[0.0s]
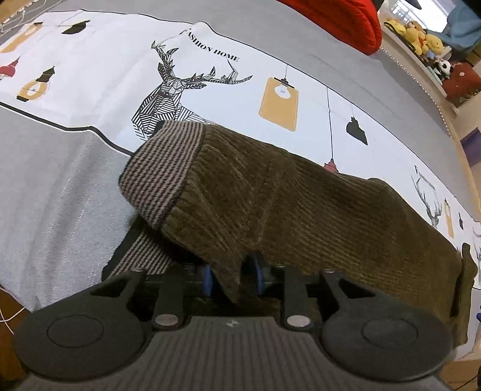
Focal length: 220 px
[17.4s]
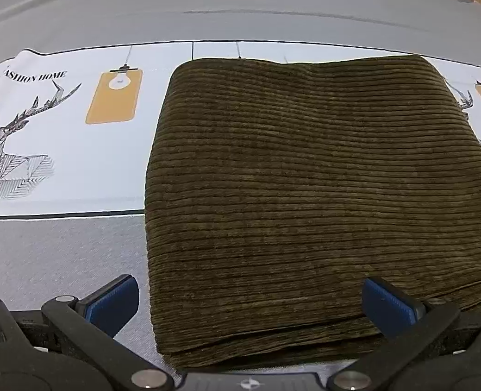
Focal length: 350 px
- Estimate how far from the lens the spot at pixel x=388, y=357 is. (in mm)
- 66 millimetres
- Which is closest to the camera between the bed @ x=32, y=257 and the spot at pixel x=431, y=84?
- The bed @ x=32, y=257
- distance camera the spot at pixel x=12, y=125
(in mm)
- 366 millimetres
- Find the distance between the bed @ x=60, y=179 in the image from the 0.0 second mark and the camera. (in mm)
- 181 millimetres
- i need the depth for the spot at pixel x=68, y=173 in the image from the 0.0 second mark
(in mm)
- 186 millimetres
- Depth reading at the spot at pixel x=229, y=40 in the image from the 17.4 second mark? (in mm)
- 507 millimetres
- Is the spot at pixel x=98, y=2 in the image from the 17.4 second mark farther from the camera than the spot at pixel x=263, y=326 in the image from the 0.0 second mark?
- Yes
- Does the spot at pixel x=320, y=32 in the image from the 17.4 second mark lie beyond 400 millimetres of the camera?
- Yes
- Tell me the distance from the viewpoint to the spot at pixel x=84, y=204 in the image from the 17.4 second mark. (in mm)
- 300 millimetres
